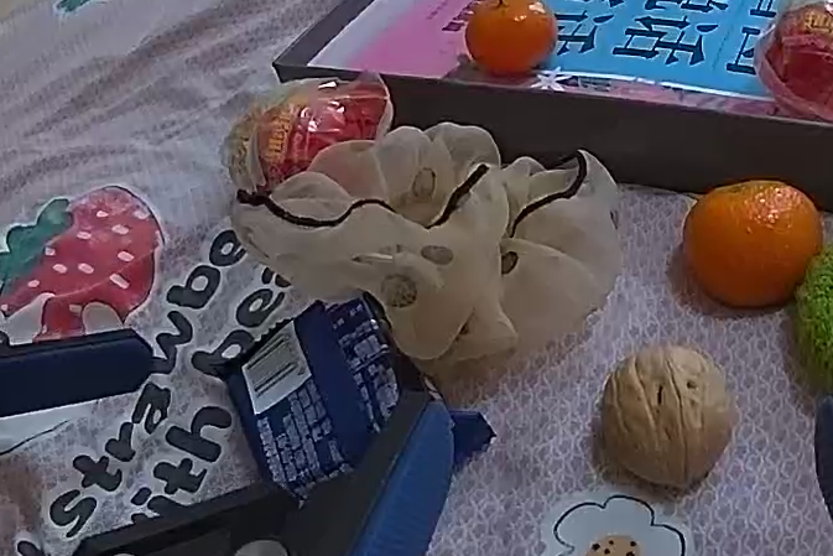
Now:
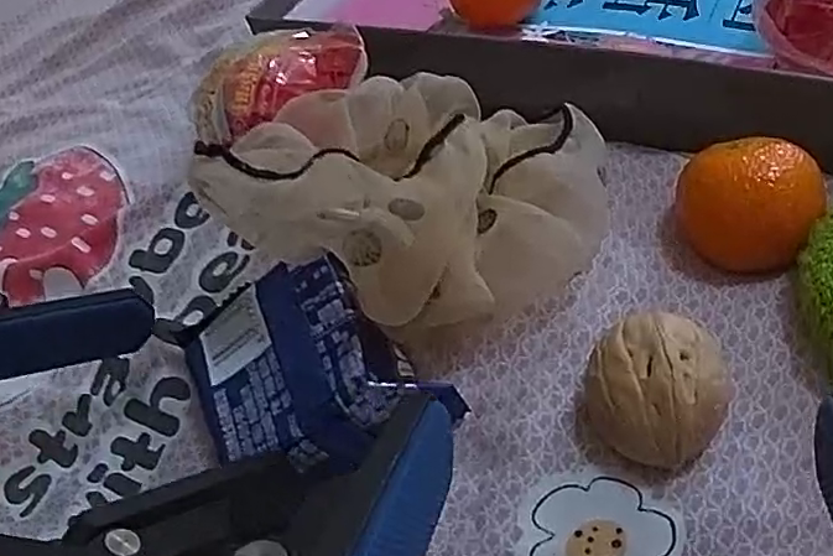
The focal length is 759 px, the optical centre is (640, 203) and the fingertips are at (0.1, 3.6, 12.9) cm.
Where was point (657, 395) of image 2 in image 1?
[666, 422]
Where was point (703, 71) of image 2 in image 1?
[708, 117]
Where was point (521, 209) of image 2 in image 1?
[541, 252]
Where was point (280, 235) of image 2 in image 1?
[318, 277]
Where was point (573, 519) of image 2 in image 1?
[591, 534]
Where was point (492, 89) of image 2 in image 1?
[509, 136]
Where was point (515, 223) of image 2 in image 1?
[535, 265]
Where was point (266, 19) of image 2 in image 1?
[292, 66]
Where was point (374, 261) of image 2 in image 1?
[409, 303]
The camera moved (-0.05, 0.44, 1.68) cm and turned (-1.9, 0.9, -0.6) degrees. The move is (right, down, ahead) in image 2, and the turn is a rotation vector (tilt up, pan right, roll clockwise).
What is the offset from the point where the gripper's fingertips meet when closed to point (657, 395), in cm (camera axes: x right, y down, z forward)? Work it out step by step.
Same point in image 1: (666, 422)
Lens distortion: small
With the camera's turn undone = (666, 422) rotated by (1.9, -0.9, 0.6) degrees = (652, 395)
Parallax in x = 652 - 657 = -5 px, too small to triangulate
Depth: about 15.6 cm
Right of the camera = (x - centre x) * depth / focal length = (657 - 640) * 15.6 / 759 = 0.3 cm
Down from the camera = (y - centre y) * depth / focal length = (395 - 203) * 15.6 / 759 = 3.9 cm
Offset = (right, down, depth) - fingertips = (0.3, 3.9, 15.6) - (0.1, 3.6, 12.9) = (0.2, 0.3, 2.7) cm
If I closed now, would that point be between the fingertips? no
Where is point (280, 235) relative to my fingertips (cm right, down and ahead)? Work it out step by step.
Same point in image 1: (318, 277)
Lens distortion: too large to triangulate
Depth: about 15.6 cm
Right of the camera: about -8.0 cm
Down from the camera: about 0.7 cm
Offset = (right, down, depth) - fingertips = (-8.0, 0.7, 15.6) - (0.1, 3.6, 12.9) = (-8.1, -2.9, 2.7) cm
If I closed now, would that point be between the fingertips? no
